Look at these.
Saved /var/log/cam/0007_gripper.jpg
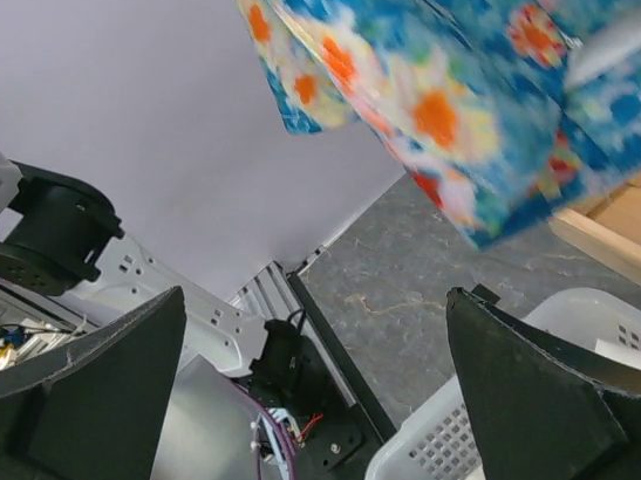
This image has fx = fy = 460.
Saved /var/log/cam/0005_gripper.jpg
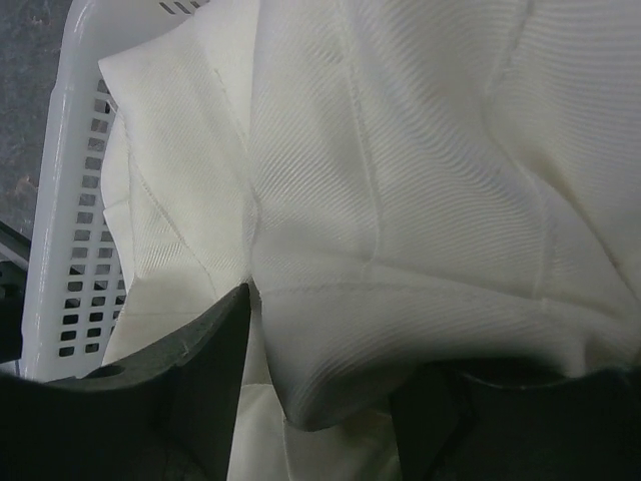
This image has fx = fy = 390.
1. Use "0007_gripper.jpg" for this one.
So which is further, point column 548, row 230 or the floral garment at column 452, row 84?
Point column 548, row 230
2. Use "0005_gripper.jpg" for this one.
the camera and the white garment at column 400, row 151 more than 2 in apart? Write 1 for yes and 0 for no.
1
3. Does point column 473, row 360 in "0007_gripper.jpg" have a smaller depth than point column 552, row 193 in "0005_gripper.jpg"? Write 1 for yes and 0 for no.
0
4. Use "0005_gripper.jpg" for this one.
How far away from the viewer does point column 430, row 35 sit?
2.9 in
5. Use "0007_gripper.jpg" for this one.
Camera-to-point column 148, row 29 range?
24.1 in
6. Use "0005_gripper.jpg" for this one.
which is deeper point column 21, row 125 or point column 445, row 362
Point column 21, row 125
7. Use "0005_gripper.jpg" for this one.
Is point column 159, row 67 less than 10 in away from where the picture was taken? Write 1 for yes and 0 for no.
1
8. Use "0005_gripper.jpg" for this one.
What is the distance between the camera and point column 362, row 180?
3.5 in
